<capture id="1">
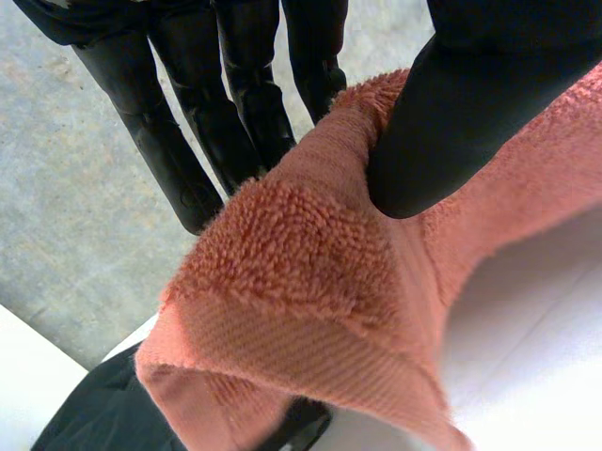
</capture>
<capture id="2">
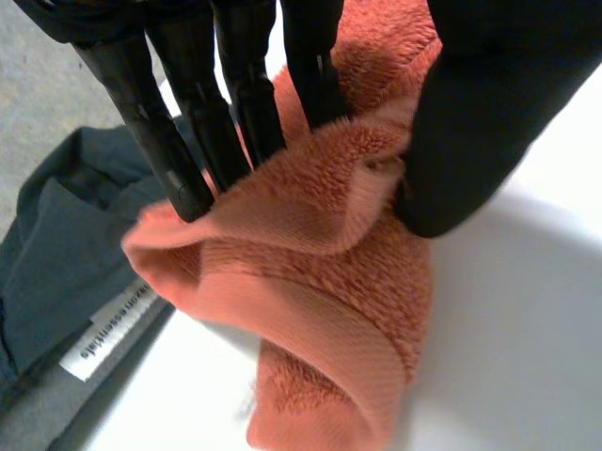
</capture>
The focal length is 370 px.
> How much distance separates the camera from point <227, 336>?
7.0in
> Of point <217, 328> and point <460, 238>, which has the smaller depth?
point <460, 238>
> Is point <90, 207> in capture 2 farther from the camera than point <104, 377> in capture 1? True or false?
false
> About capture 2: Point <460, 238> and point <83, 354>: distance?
7.6in
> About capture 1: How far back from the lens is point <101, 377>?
17.5in
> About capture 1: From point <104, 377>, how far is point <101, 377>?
0.2in
